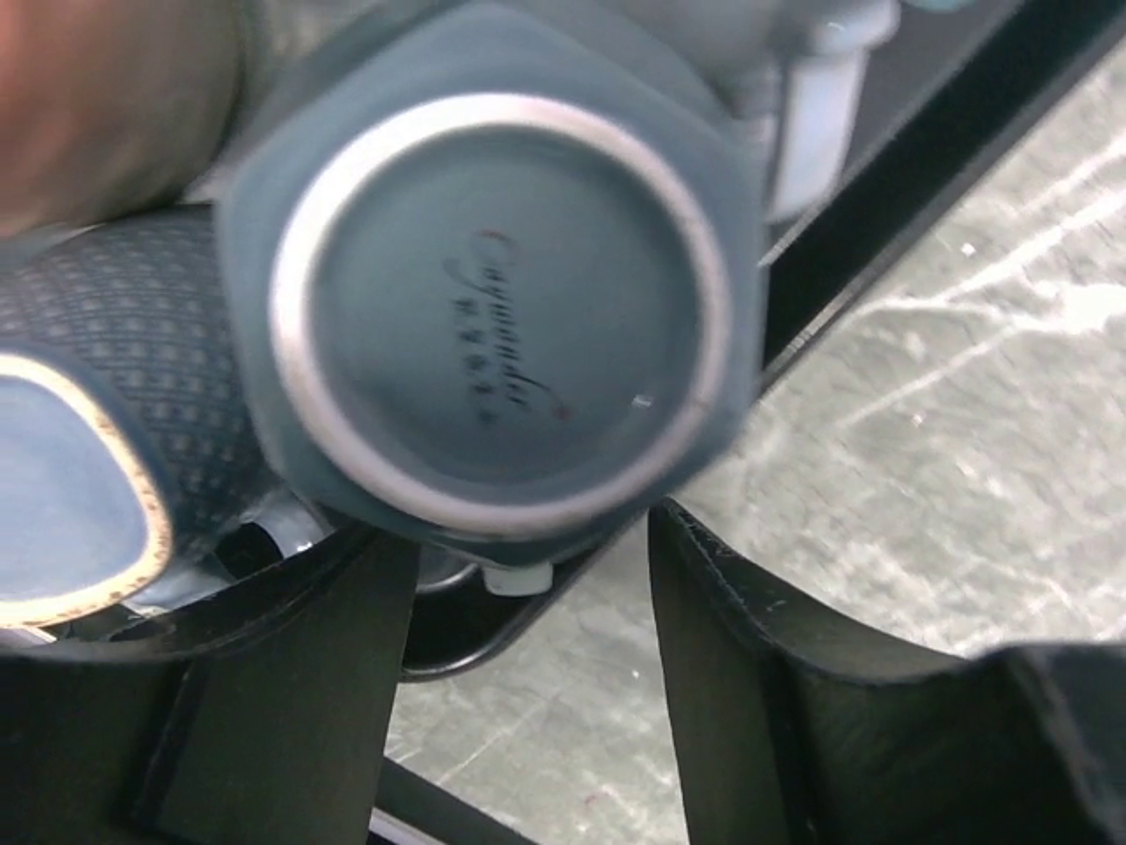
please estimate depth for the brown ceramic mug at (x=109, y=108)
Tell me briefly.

I'd estimate 11.2 cm.

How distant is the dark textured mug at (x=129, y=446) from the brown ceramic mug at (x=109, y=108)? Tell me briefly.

Looks like 5.9 cm.

